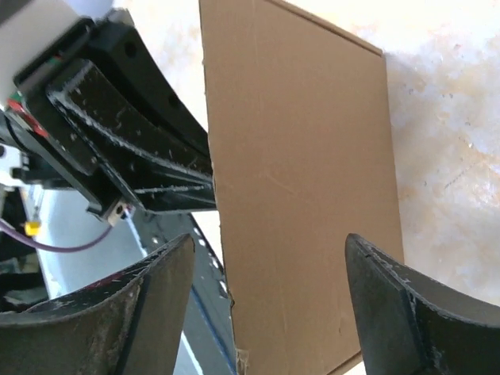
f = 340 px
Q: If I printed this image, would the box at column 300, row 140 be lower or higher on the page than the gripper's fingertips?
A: higher
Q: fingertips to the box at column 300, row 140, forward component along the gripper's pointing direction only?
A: 0.053 meters
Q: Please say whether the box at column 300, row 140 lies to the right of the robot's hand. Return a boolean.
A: true
